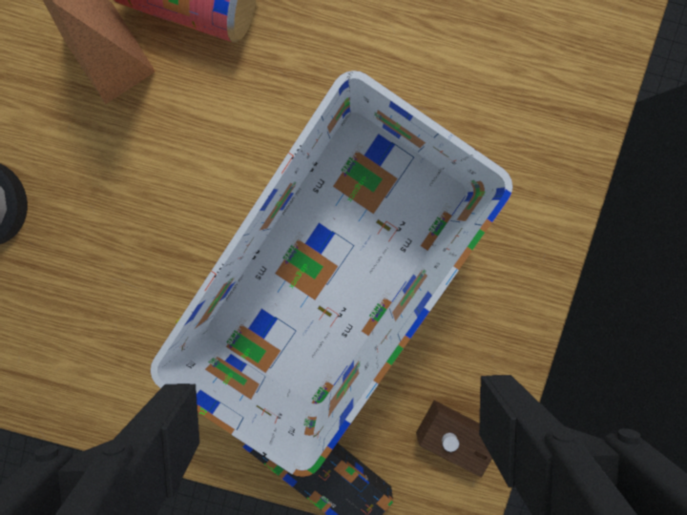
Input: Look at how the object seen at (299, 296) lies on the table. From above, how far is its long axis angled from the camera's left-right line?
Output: 56 degrees.
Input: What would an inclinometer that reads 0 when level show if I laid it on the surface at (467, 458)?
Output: 0 degrees.
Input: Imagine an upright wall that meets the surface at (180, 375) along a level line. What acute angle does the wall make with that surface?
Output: 0 degrees.
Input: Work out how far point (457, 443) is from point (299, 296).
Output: 21.3 cm.
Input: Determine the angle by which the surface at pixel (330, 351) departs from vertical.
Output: 90 degrees.
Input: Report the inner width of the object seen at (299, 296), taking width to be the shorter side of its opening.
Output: 14.3 cm.
